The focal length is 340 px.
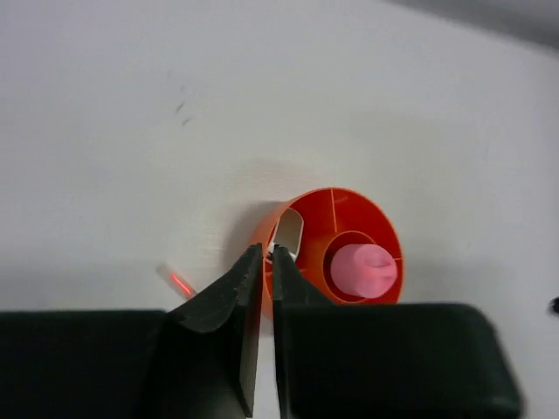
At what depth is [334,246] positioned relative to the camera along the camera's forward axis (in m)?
0.30

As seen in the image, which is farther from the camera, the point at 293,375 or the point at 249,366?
the point at 249,366

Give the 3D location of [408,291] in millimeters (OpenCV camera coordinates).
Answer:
(166, 107, 451)

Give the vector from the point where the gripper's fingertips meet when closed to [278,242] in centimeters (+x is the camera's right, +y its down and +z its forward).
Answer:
(0.2, 1.1, 16.3)

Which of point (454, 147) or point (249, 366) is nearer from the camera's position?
point (249, 366)

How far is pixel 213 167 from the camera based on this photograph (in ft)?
1.26

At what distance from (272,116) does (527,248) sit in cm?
45.7

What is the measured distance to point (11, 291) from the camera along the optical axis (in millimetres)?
304

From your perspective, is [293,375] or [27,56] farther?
[27,56]

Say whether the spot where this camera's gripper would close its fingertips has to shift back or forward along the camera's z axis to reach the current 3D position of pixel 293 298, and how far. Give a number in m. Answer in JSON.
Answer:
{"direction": "back", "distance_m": 0.063}

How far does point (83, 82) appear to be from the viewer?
0.35 meters

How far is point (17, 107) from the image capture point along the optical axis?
32.7 centimetres

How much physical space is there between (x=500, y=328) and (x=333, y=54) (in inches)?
18.16

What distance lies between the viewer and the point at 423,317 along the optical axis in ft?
0.11

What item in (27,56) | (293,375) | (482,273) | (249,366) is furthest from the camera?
(482,273)

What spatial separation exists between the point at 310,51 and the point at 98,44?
25.2 cm

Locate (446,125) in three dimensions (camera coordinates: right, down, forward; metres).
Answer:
(0.249, -0.129, 0.517)

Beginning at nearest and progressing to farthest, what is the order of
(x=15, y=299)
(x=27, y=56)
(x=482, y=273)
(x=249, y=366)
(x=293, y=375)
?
(x=293, y=375) → (x=249, y=366) → (x=15, y=299) → (x=27, y=56) → (x=482, y=273)

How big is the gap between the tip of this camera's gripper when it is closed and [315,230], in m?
0.20

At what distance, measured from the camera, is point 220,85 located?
1.317 ft

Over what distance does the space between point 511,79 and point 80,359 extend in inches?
28.86

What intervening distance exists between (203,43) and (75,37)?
13.3 centimetres

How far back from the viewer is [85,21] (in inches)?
14.17

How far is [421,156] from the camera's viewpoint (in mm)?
491

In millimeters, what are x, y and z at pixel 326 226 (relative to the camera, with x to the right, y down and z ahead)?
(44, 17, 346)

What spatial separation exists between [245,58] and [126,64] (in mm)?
137

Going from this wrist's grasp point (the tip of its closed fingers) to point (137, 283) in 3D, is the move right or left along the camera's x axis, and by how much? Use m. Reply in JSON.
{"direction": "left", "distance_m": 0.139}
